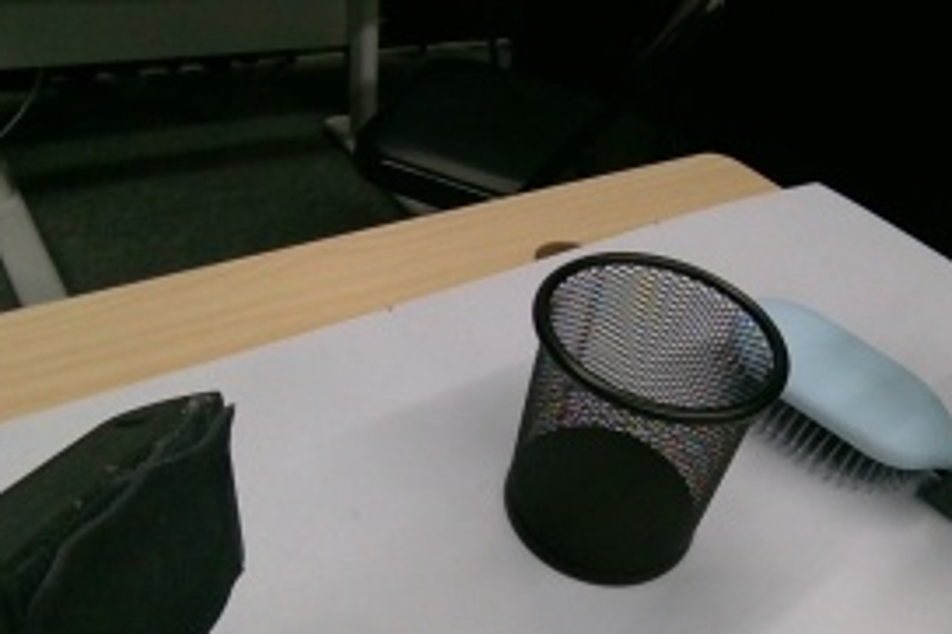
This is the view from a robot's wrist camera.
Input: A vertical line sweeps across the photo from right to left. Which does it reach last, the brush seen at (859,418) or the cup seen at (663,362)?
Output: the cup
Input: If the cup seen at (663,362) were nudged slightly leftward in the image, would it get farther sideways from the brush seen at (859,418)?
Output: yes
